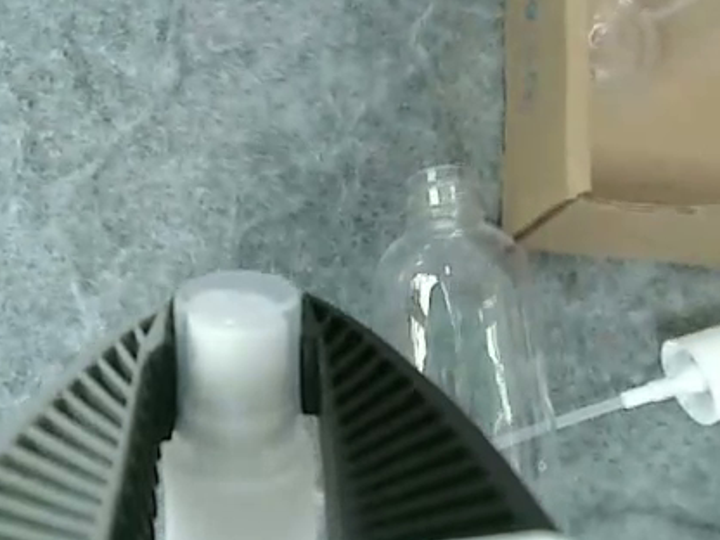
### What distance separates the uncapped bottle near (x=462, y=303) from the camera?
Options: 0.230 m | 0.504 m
0.230 m

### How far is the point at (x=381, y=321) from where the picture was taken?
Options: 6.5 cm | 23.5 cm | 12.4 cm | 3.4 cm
23.5 cm

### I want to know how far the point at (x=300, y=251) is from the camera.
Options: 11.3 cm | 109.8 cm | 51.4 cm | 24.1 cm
24.1 cm

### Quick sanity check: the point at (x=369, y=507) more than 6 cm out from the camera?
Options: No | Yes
Yes

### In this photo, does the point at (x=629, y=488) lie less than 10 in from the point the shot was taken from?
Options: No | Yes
Yes

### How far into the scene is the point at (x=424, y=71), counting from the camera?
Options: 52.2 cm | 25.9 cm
25.9 cm

